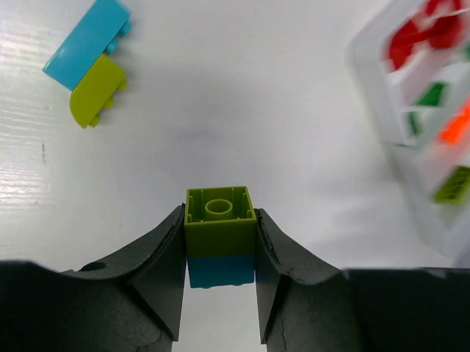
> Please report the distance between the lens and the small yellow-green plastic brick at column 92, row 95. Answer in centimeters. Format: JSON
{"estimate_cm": 18.9}
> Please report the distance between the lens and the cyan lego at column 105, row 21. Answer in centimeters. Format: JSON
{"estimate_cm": 18.0}
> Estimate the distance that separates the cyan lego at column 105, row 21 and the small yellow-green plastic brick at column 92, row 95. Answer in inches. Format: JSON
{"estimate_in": 1.9}
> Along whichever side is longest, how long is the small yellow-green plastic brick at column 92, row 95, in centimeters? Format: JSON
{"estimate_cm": 4.5}
